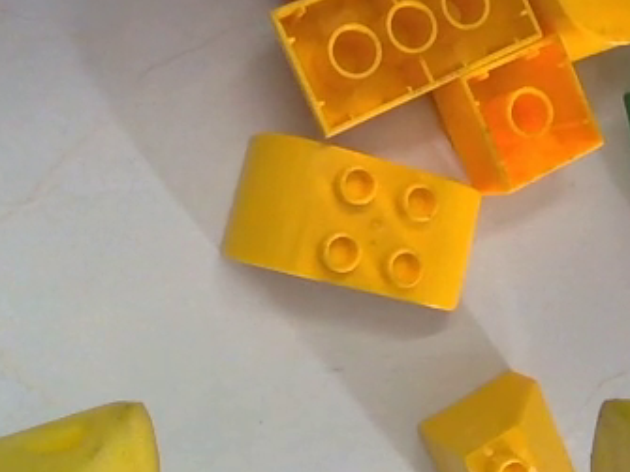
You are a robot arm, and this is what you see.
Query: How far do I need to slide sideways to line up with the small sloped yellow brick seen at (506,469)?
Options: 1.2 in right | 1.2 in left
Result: 1.2 in right
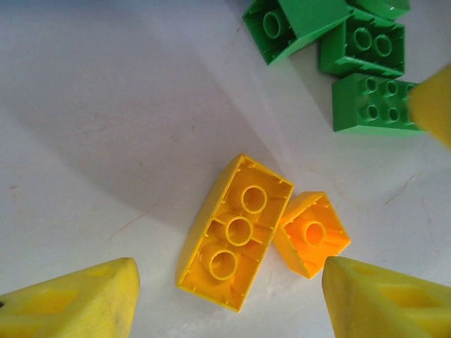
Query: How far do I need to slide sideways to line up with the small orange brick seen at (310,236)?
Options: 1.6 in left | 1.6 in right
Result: 1.6 in right
